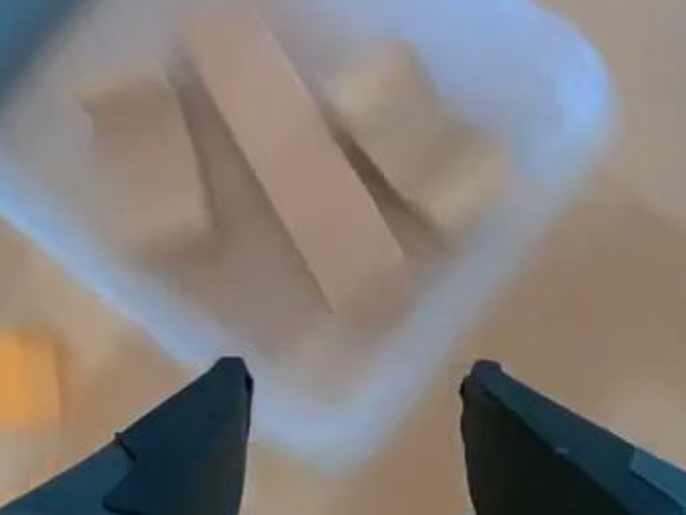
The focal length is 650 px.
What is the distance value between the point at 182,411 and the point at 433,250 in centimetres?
15.0

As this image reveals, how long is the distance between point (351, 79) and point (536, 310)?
9.6 cm

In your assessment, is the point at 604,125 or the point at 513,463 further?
the point at 604,125

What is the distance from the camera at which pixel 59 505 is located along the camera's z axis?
0.058 m

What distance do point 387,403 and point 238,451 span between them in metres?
0.131

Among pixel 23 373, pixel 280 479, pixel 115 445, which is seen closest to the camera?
pixel 115 445

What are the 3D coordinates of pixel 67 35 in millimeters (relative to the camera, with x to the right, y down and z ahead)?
(-99, -80, 228)

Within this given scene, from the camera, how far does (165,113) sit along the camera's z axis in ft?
0.707

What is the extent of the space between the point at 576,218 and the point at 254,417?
0.414 feet

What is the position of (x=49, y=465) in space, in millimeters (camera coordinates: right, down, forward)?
(-102, 72, 216)

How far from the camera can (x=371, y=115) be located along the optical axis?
0.213m

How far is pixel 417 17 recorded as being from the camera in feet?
0.735

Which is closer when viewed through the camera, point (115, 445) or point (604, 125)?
point (115, 445)

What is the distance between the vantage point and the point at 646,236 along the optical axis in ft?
0.725

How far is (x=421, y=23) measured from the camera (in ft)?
0.734

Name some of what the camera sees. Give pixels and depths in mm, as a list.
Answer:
- bin [228, 174]: 223 mm

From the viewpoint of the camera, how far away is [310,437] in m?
0.215

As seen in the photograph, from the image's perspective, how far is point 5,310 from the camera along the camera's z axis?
22.3 centimetres
